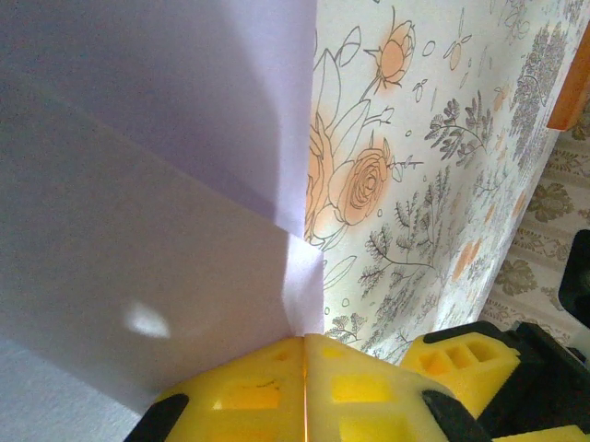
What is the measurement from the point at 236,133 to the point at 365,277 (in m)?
0.097

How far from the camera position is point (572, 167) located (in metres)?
0.578

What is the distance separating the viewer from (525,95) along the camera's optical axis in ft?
0.842

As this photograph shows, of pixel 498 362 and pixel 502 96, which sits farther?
pixel 502 96

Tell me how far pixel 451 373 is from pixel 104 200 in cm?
14.7

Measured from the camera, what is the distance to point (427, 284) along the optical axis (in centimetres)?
23.3

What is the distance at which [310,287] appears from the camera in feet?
0.304

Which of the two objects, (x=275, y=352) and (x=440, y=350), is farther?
(x=440, y=350)

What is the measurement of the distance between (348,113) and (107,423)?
87 millimetres

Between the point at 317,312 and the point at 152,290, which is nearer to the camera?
the point at 152,290

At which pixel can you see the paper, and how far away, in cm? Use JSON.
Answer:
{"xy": [138, 230], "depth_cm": 5.7}

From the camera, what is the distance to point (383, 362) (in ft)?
0.246

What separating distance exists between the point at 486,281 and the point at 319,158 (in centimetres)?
49.4

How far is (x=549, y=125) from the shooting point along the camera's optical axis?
393 millimetres

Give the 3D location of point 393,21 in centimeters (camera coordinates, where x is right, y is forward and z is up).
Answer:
(2.5, 9.5, 5.3)

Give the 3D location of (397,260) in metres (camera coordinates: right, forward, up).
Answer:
(0.047, 0.168, -0.018)

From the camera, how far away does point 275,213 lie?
8.2 cm

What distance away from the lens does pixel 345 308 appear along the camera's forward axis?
14.1 centimetres
